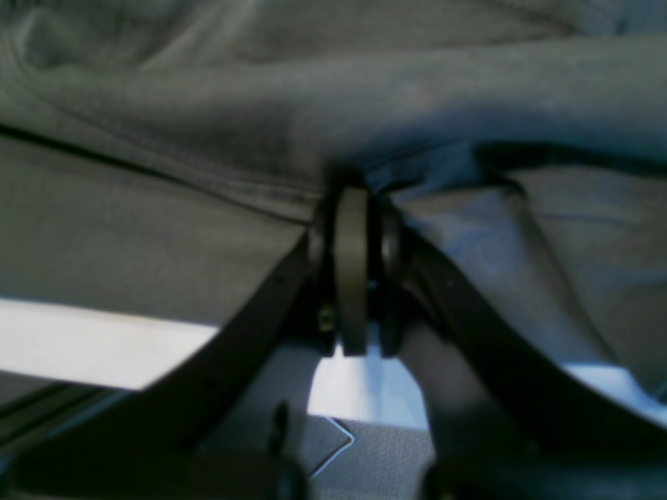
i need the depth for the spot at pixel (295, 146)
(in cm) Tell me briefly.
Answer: 11.4 centimeters, roughly.
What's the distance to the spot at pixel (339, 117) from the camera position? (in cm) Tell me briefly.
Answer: Estimated at 10.9 centimeters.
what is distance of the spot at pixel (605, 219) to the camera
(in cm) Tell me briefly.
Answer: Depth: 10.8 centimeters.
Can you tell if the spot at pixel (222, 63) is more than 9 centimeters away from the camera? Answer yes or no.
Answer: Yes
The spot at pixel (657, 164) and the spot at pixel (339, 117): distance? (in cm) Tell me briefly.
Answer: 9.5 centimeters or so.
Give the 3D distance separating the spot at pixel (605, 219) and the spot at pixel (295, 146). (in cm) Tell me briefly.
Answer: Estimated: 9.5 centimeters.
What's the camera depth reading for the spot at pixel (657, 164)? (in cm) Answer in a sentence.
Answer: It's roughly 10.6 centimeters from the lens.
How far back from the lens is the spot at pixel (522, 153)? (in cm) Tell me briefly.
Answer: Maybe 11.1 centimeters.
